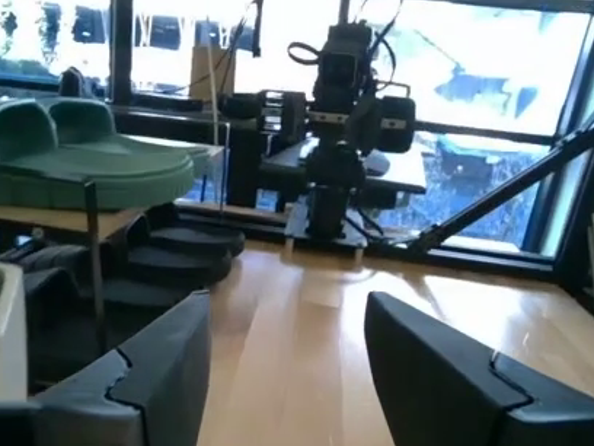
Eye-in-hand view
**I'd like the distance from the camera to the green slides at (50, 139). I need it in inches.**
It's roughly 14.9 inches from the lens.

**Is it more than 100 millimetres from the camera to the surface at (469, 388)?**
no

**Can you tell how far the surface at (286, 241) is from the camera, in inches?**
Roughly 29.2 inches from the viewpoint.

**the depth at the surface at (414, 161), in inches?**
Somewhere near 49.6 inches.

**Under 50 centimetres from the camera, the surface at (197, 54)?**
no

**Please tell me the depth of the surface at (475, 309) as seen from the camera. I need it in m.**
Roughly 0.611 metres from the viewpoint.

